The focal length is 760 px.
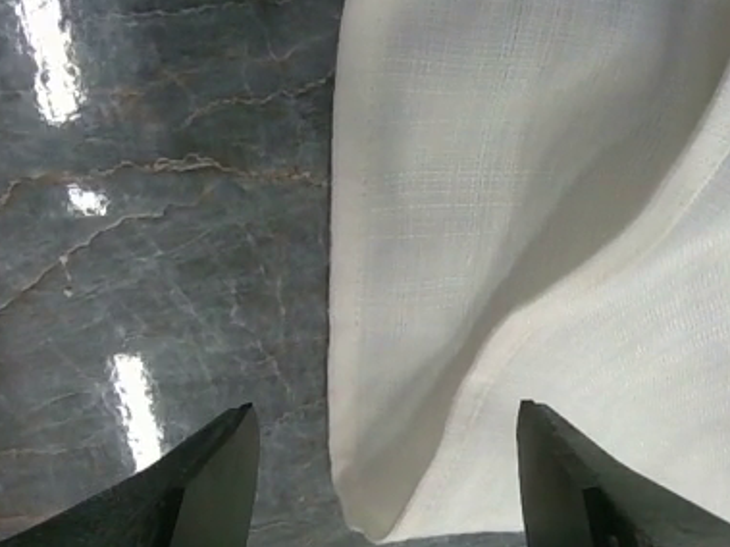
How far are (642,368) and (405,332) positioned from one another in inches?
2.62

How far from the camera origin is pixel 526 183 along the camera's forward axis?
0.614ft

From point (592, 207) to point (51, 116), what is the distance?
12.9 centimetres

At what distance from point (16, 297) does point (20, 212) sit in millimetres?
24

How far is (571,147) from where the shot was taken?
7.21 inches

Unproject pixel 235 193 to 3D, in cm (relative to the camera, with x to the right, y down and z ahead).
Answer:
(-2.9, -1.8, 17.5)

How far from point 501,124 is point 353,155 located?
3.5 centimetres

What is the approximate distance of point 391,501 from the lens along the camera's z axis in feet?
0.726

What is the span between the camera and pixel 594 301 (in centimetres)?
19.0

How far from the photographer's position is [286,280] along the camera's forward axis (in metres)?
0.192

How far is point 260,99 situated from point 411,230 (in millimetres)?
49

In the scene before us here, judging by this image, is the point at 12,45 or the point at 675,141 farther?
the point at 675,141

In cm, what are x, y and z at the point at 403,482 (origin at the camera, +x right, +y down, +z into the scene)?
(1.1, 6.2, 21.9)

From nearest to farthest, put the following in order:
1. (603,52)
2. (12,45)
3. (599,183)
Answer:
1. (12,45)
2. (603,52)
3. (599,183)

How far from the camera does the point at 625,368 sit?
0.678 ft

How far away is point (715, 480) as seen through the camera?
0.225 meters

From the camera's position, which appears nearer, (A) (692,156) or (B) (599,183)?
(A) (692,156)

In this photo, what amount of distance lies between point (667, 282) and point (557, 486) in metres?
0.085

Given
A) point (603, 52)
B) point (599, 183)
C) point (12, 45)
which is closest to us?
point (12, 45)

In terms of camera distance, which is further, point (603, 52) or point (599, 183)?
point (599, 183)

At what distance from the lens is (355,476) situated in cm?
24.0

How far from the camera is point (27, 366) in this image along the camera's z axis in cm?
19.4

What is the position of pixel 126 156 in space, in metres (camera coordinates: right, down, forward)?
(-0.051, -0.025, 0.165)
